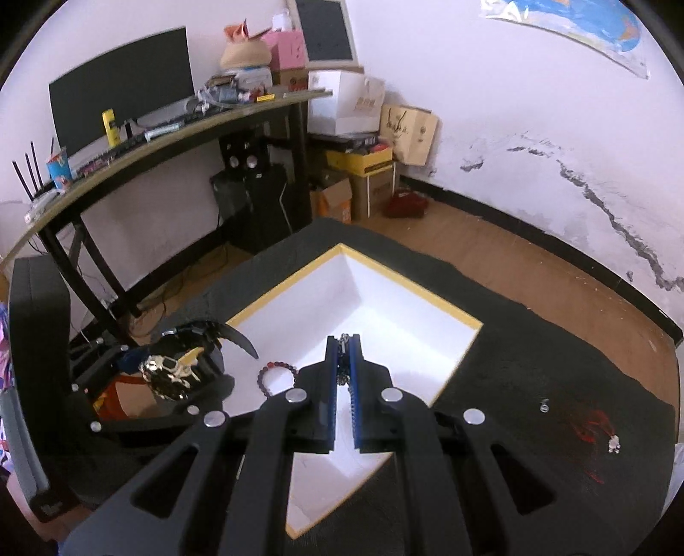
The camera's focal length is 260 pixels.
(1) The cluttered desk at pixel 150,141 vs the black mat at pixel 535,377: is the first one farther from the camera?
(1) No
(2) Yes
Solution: 2
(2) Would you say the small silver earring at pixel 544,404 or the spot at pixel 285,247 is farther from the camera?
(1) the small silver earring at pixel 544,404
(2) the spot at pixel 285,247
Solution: 2
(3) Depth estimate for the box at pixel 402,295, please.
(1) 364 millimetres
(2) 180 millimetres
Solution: 1
